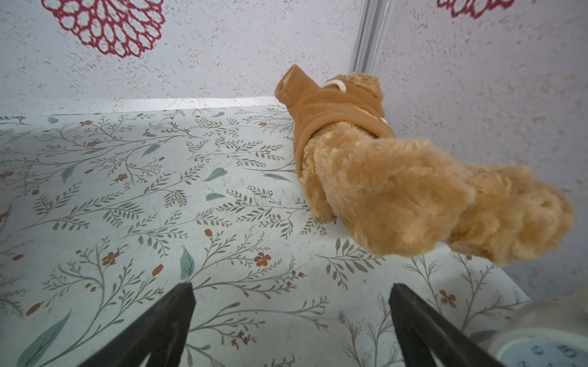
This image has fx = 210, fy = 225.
**Question:** How much approach distance remains between the fingertips and the teddy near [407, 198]? Tell me briefly.
**Answer:** Close to 2.1cm.

**Question:** What lateral offset do the fingertips have to make up to be aligned with the teddy? Tell me briefly.
**Answer:** Approximately 5.4cm to the right.

**Question:** End effector frame, image vertical: up or down toward the teddy? Tell me briefly.
**Answer:** Up, toward the teddy.

